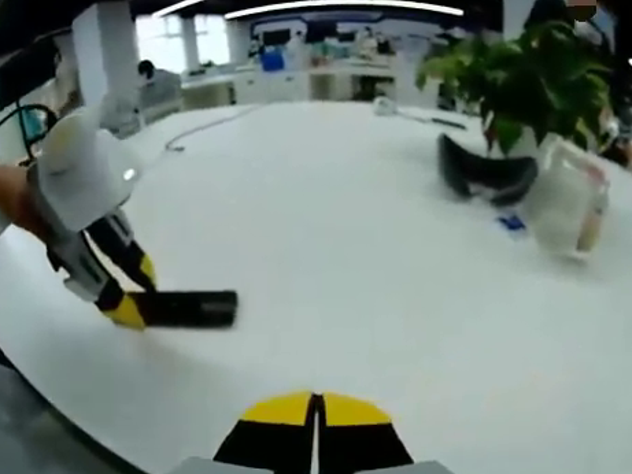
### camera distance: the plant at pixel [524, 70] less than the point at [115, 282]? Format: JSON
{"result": false}

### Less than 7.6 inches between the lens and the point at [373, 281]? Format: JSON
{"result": false}

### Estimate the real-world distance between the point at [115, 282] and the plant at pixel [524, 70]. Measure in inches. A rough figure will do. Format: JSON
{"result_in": 23}

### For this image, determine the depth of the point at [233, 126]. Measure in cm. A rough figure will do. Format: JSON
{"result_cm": 83}

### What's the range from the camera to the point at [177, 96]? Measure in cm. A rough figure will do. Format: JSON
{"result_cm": 229}

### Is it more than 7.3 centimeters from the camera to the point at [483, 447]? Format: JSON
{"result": true}

